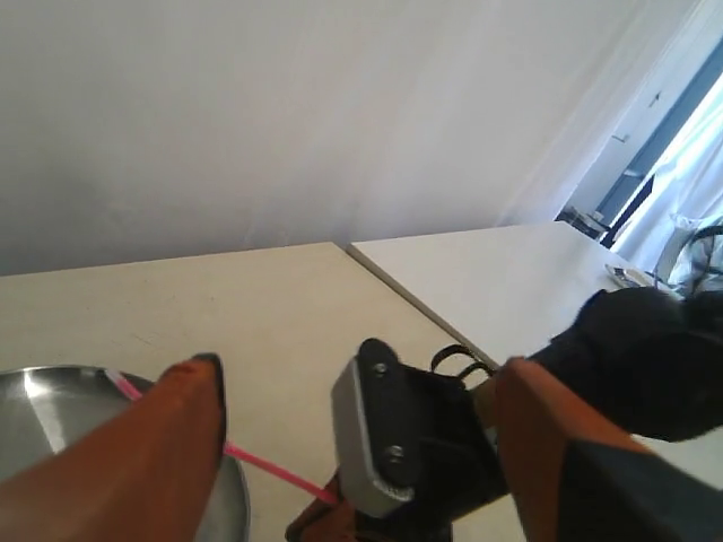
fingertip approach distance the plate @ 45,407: 0.289 m
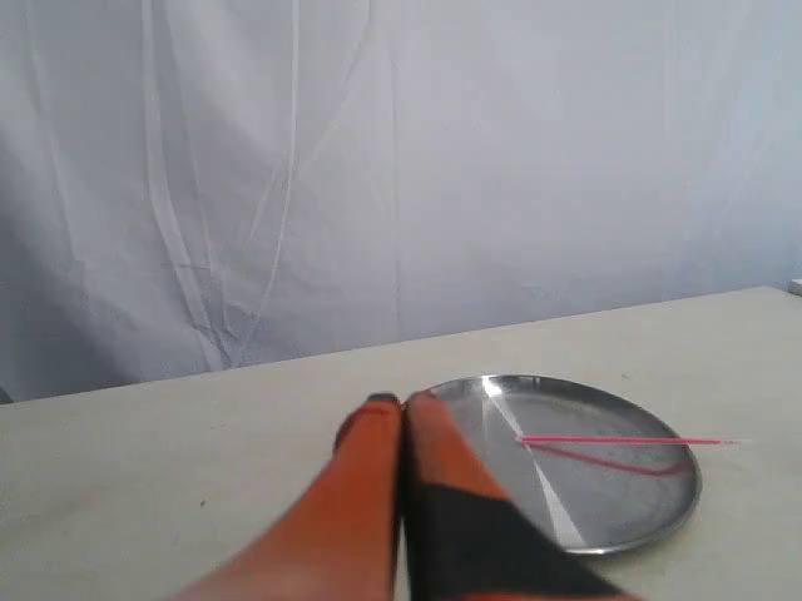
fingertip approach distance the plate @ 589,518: 0.266 m
